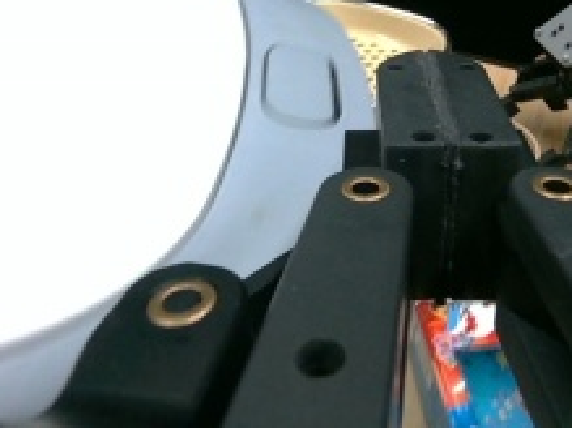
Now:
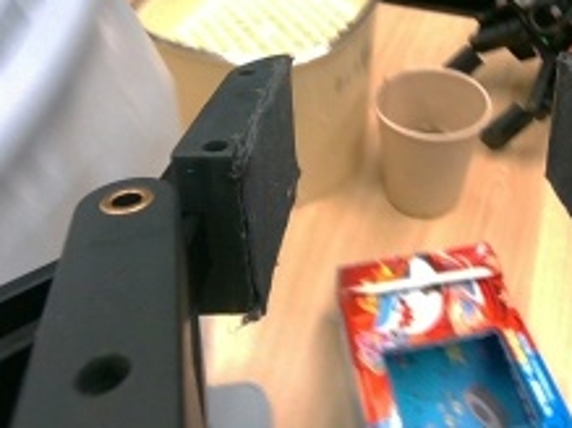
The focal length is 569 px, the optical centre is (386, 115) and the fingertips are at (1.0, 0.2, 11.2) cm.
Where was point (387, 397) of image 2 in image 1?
[461, 387]
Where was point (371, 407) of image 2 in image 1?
[448, 394]
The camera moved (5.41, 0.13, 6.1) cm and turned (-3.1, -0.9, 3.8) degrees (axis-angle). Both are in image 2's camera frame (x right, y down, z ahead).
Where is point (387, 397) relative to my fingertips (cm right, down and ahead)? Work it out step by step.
In image 1: (461, 387)
Lens distortion: small
With the camera's turn undone = (461, 387) rotated by (3.1, 0.9, -3.8) degrees = (485, 345)
Parallax in x = 485 − 387 = 98 px
Pixels from centre = 485 − 386 = 99 px
Depth = (focal length × move right − pixels from centre × move ahead) / parallax = (569 × 5.41 − 99 × 6.1) / 98 = (3078.29 − 603.9) / 98 = 2474.39 / 98 = 25.2 cm
Right of the camera ≈ 0.0 cm
Down from the camera ≈ 12.6 cm
From the fingertips = (right, down, depth) − fingertips = (0.0, 12.6, 25.2) − (1.0, 0.2, 11.2) = (-1.0, 12.4, 14.0) cm
Would closing now pinch that exact spot? no
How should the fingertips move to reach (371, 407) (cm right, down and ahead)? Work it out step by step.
In image 1: (448, 394)
Lens distortion: small
With the camera's turn undone = (448, 394) rotated by (3.1, 0.9, -3.8) degrees = (472, 352)
Parallax in x = 472 − 371 = 101 px
Pixels from centre = 472 − 386 = 86 px
Depth = (focal length × move right − pixels from centre × move ahead) / parallax = (569 × 5.41 − 86 × 6.1) / 101 = (3078.29 − 524.6) / 101 = 2553.69 / 101 = 25.3 cm
Right of the camera = (x − centre x) × depth / focal length = (371 − 386) × 25.3 / 569 = -0.7 cm
Down from the camera = (y − centre y) × depth / focal length = (407 − 115) × 25.3 / 569 = 13.0 cm
From the fingertips = (right, down, depth) − fingertips = (-0.7, 13.0, 25.3) − (1.0, 0.2, 11.2) = (-1.7, 12.8, 14.1) cm
Would closing now pinch that exact spot? no
